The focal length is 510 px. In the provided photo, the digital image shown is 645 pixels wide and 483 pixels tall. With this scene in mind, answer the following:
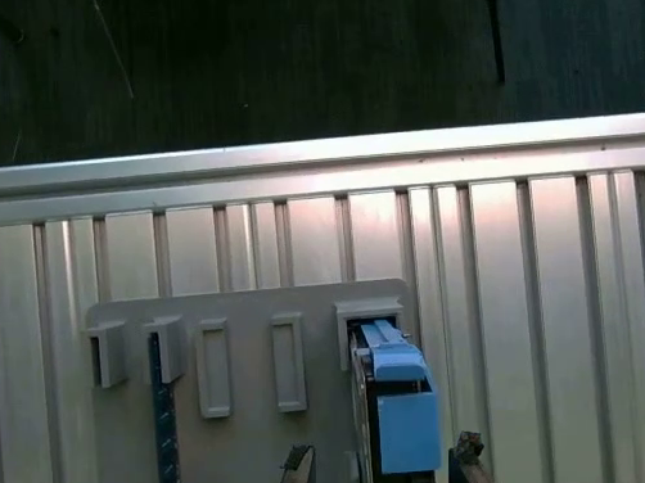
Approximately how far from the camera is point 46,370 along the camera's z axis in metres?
0.333

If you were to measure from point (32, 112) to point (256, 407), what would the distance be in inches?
44.72

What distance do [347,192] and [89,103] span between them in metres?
1.043

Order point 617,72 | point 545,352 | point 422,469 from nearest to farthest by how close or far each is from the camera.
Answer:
1. point 422,469
2. point 545,352
3. point 617,72

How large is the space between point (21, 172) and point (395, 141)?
0.798ft

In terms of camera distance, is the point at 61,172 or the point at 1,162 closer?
the point at 61,172

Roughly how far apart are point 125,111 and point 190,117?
5.91 inches

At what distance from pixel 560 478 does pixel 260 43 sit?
1.078 m

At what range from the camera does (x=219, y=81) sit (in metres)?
1.162

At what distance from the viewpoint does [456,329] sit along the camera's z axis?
32.5cm

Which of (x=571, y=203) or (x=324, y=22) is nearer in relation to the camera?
(x=571, y=203)

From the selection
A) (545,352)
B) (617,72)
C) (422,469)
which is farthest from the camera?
(617,72)

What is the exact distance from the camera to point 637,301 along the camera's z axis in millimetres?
321

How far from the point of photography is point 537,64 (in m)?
1.147

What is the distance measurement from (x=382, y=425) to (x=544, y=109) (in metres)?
1.146

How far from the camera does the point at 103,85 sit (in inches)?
46.35

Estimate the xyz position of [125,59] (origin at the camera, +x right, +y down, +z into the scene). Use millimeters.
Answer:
(-444, -411, 1176)

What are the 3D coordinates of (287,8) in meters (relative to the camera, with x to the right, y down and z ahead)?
(-0.079, -0.529, 1.163)

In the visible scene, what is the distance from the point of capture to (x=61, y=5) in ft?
3.899

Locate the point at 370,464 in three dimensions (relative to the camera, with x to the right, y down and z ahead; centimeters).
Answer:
(1.7, 7.7, 17.4)

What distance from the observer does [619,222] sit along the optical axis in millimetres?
324

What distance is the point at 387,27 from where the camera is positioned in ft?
3.785

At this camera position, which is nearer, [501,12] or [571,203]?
[571,203]
